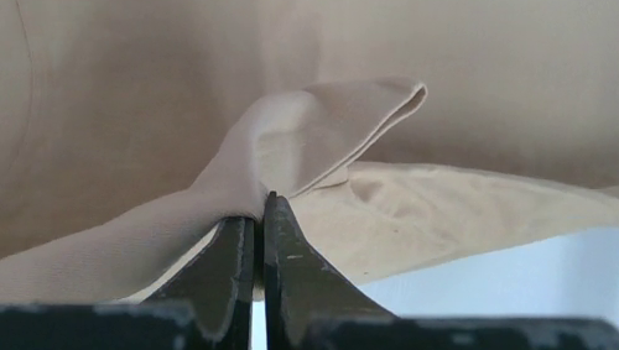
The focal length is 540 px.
Which sits further from the lens, the surface at (90,98) or the surface at (547,72)?
Answer: the surface at (547,72)
What's the distance from my viewpoint to the surface at (51,40)?
Answer: 258 millimetres
What's the camera's distance to the surface at (25,144)?
Answer: 261 millimetres
How far does the surface at (258,20) lie from the point of view of this shot?
Answer: 311 millimetres
Find the distance between the surface at (138,5) and the surface at (25,144).
Answer: 93 millimetres
Find the depth of the surface at (110,161).
Answer: 283 millimetres
Compute the depth of the surface at (138,5) in camera coordinates.
Answer: 276 millimetres
